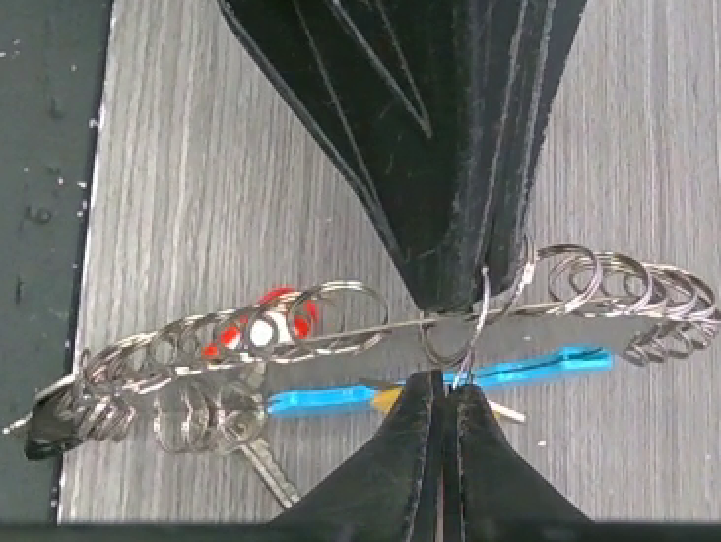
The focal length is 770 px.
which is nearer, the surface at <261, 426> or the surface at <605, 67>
surface at <261, 426>
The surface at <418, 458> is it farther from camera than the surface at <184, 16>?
No.
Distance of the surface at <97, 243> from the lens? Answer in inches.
11
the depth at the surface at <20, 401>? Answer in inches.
10
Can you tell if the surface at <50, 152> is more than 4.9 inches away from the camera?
Yes.
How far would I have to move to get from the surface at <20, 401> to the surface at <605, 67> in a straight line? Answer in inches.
10
